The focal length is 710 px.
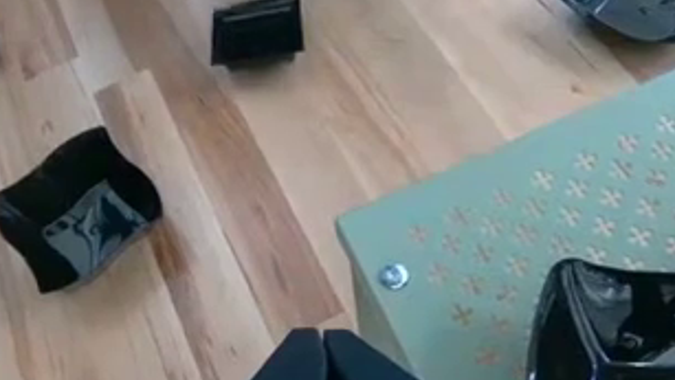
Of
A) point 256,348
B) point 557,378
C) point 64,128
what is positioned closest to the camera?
point 557,378

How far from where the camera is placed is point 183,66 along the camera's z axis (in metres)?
0.500

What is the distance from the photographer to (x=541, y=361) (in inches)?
7.80

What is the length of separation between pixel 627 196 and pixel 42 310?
1.079 feet

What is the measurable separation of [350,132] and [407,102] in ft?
0.138

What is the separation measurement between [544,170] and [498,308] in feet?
0.178

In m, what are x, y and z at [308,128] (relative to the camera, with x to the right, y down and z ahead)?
(-0.020, -0.039, 0.462)

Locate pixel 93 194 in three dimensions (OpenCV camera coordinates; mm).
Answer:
(-153, 3, 434)

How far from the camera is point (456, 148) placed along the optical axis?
442mm

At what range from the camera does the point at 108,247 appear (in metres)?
0.421

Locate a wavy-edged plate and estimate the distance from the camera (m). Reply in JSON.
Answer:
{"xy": [75, 211], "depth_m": 0.430}

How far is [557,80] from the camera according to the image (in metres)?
0.460

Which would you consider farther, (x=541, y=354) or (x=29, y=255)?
(x=29, y=255)

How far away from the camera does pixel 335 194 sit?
0.435 m

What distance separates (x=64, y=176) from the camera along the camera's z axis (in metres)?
0.430

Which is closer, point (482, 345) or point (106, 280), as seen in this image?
point (482, 345)

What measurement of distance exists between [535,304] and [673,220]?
53 millimetres

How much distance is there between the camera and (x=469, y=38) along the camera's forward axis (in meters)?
0.486
